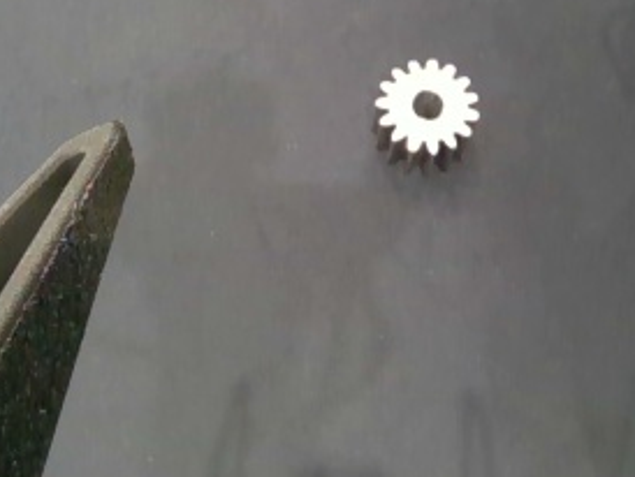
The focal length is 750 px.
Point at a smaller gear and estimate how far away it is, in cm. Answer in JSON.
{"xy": [422, 107], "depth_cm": 38.3}
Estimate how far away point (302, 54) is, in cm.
40.8
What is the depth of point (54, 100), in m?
0.391
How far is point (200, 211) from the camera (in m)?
0.377
